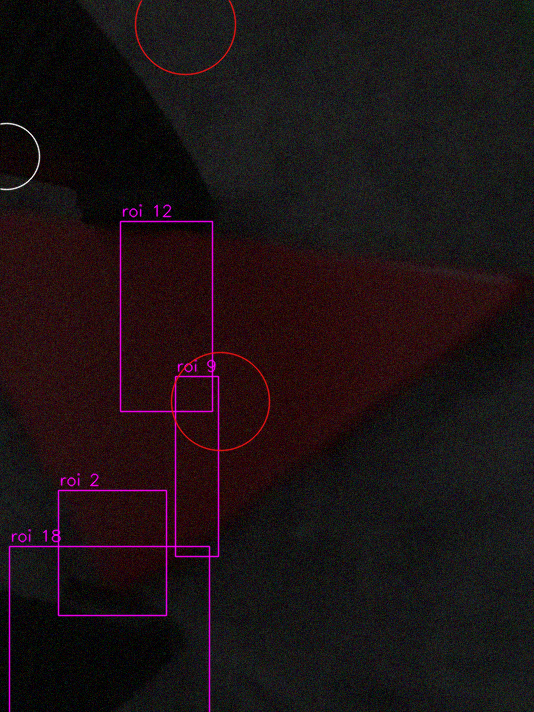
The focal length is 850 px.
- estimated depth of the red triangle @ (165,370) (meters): 0.112
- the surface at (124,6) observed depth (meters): 0.122
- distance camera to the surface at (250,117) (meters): 0.112
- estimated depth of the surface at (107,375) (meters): 0.117
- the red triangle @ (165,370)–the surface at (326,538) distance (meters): 0.029
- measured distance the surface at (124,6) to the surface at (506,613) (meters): 0.096
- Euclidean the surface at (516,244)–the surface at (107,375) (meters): 0.057
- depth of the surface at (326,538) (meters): 0.107
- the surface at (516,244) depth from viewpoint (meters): 0.094
